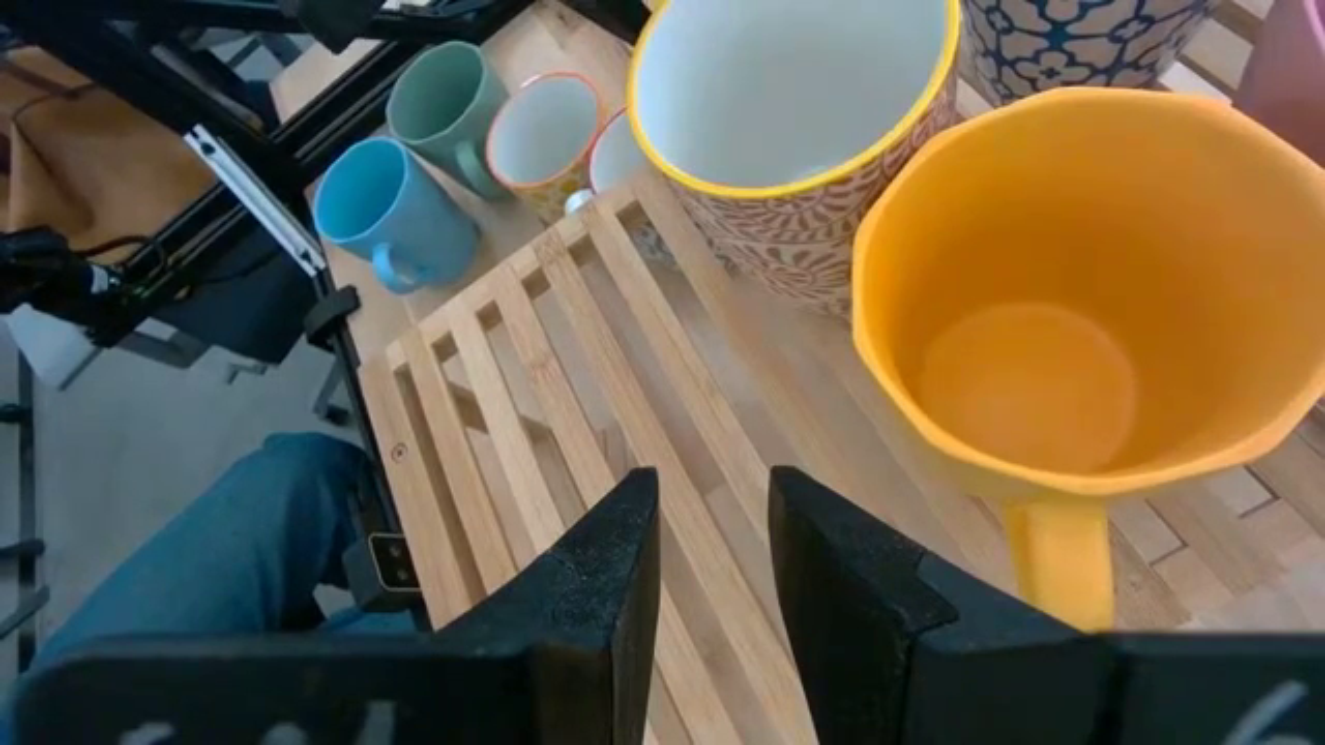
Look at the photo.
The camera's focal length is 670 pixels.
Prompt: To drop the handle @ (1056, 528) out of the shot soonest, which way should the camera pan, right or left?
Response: left

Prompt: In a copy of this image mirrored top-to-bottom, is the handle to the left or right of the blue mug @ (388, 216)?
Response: right

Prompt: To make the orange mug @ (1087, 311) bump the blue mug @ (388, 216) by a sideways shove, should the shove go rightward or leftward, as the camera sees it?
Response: leftward

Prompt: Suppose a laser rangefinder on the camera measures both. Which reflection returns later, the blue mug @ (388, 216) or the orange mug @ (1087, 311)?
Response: the blue mug

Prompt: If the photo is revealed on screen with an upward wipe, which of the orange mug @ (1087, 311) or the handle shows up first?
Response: the handle

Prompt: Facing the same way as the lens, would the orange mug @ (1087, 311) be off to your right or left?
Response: right

